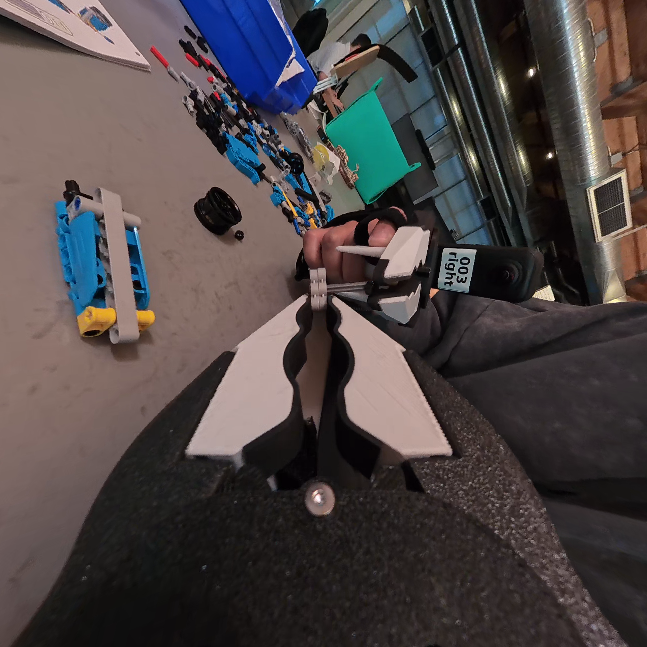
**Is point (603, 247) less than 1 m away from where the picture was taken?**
No

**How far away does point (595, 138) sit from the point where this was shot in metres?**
2.76 m, roughly.

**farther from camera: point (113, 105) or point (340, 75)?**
Point (340, 75), I'd say.

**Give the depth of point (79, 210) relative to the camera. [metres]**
About 0.11 m from the camera.

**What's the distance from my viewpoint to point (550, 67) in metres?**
The camera is 2.65 m from point (550, 67).

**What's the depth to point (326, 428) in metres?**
Maybe 0.22 m.

